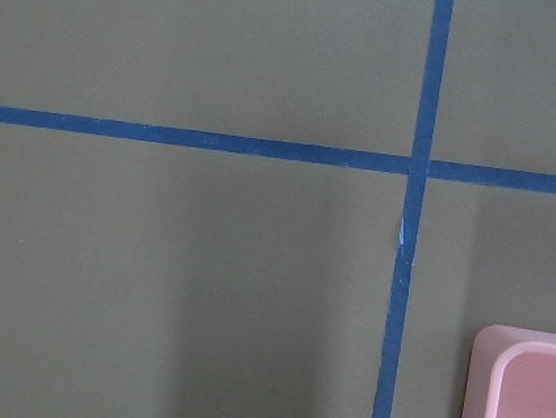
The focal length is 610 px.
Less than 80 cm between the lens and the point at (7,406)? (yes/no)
Yes.
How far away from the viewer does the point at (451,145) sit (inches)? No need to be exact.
13 in.
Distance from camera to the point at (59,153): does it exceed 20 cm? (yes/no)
Yes.
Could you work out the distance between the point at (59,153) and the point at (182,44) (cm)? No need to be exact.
10 cm.
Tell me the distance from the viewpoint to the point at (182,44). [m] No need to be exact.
0.36 m.
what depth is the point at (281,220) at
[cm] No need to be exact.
35 cm.
